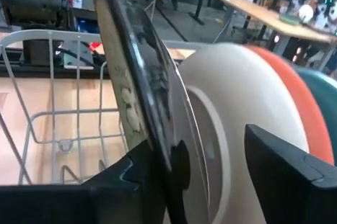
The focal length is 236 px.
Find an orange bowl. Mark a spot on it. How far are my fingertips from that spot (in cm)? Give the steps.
Where the fingertips would meet: pixel (217, 134), depth: about 10.9 cm
Orange bowl: pixel (300, 104), depth: about 14.8 cm
Forward = object depth - fingertip depth = 14.8 - 10.9 = 3.9 cm
Right of the fingertips: about 5.7 cm
Down from the fingertips: about -1.2 cm
Distance = sqrt(forward^2 + right^2 + down^2) = sqrt(3.9^2 + 5.7^2 + (-1.2)^2) = 7.0 cm
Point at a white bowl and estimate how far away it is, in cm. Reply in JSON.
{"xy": [242, 104], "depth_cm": 15.4}
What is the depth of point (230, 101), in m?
0.160
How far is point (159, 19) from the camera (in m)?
3.837
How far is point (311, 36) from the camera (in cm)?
244.2
